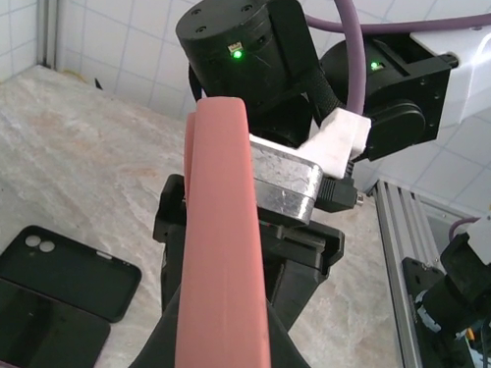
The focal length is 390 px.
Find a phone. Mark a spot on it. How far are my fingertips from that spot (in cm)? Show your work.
Where the fingertips would meet: pixel (218, 300), depth ≈ 9.6 cm
Phone: pixel (29, 333), depth ≈ 36.4 cm
Forward = object depth − fingertip depth = 36.4 − 9.6 = 26.8 cm
Right of the fingertips ≈ -17.6 cm
Down from the fingertips ≈ 12.5 cm
Total distance = √(forward² + right² + down²) = √(26.8² + (-17.6)² + 12.5²) = 34.4 cm
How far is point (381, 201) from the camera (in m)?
0.739
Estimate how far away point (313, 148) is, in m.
0.149
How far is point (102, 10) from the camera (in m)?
0.733
